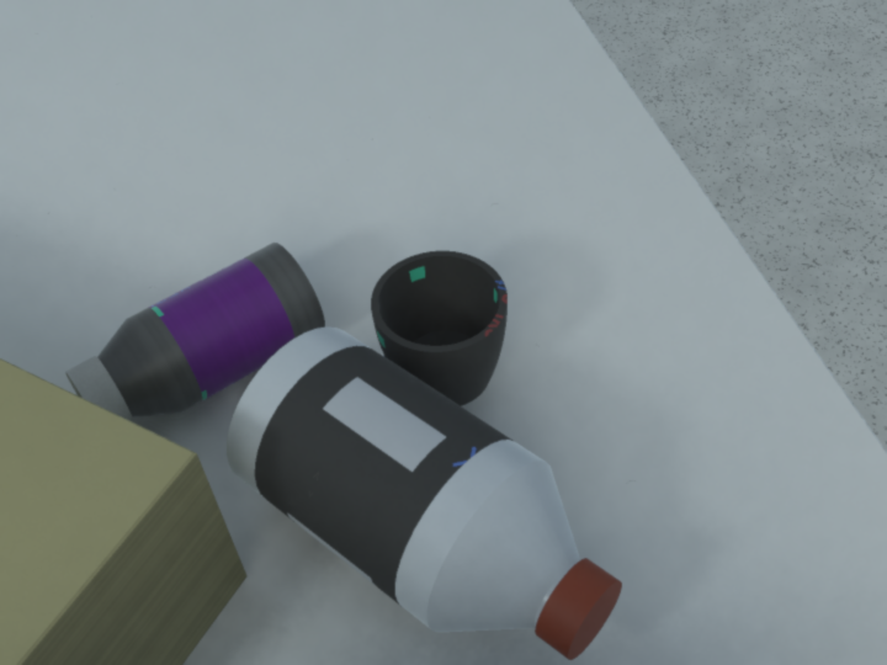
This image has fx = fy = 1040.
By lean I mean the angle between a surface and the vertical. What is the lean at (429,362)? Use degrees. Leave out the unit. 3
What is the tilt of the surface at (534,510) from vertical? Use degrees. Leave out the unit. 49
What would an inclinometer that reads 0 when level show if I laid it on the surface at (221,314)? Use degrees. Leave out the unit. 28
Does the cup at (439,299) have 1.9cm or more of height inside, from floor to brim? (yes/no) Yes.
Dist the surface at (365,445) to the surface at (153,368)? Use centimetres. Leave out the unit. 11.1
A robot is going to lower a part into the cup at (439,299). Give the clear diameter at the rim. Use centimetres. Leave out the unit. 4.8
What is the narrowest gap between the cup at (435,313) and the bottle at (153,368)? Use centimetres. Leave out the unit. 2.6
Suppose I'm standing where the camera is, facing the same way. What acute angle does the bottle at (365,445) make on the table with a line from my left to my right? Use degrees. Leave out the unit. 40
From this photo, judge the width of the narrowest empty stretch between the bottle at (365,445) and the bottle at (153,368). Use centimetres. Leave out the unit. 3.4
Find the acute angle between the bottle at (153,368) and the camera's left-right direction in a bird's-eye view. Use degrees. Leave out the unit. 36
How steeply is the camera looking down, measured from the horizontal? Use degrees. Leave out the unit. 49
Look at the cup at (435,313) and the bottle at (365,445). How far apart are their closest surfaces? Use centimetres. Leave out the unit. 0.7
